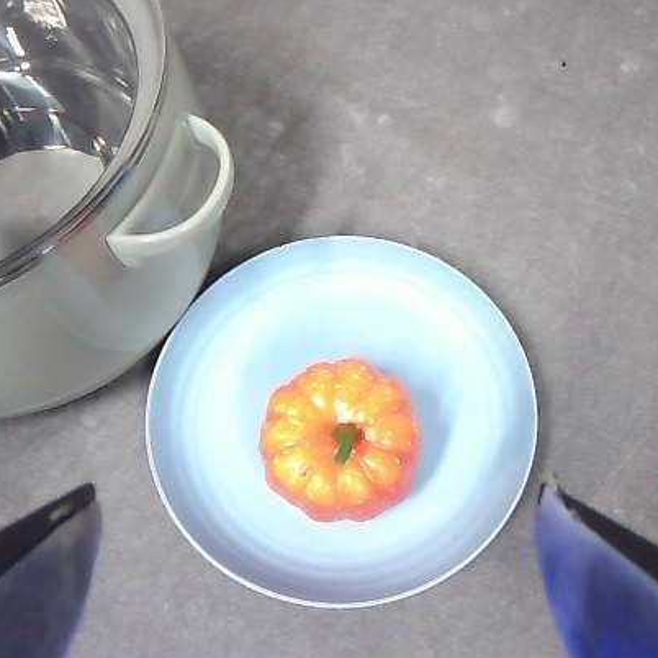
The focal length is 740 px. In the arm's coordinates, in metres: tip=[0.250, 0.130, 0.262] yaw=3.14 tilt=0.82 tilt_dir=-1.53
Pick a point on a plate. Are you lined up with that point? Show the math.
Plate: at (436, 346)
Spot straight below the gripper: (338, 638)
Gap right in the picture ~ 0.055 m
Gap up in the picture ~ 0.150 m
Picture right, in the arm's axes = (cos(yaw), sin(yaw)) = (cos(3.14), sin(3.14)) = (-1.000, 0.002)
Picture up, in the arm's axes = (-sin(yaw), cos(yaw)) = (-0.002, -1.000)
Move = gap right * picture right + gap up * picture up = 0.055 * (-1.000, 0.002) + 0.150 * (-0.002, -1.000) = (-0.055, -0.150) m
Goal = tip + move = (0.250, 0.130) + (-0.055, -0.150) = (0.195, -0.020) m
Length of the move = sqrt((-0.055)**2 + (-0.150)**2) = 0.160 m
Lined up (within 0.02 m)? 0.160 >= 0.02, so no
